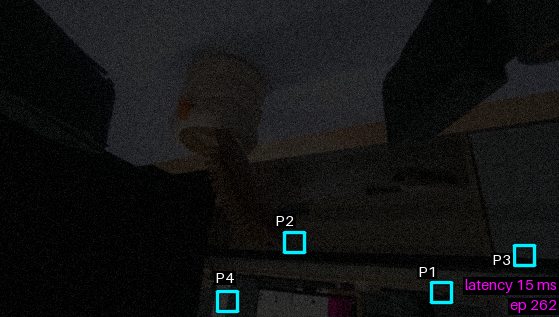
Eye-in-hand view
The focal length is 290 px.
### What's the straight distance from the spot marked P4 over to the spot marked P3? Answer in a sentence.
It's about 14.7 ft.

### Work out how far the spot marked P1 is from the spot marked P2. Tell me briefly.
Approximately 2.3 ft.

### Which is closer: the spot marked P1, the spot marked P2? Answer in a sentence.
It's the spot marked P1.

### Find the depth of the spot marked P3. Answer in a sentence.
It's roughly 3.4 ft from the lens.

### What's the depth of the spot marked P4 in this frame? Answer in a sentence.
Its depth is about 15.3 ft.

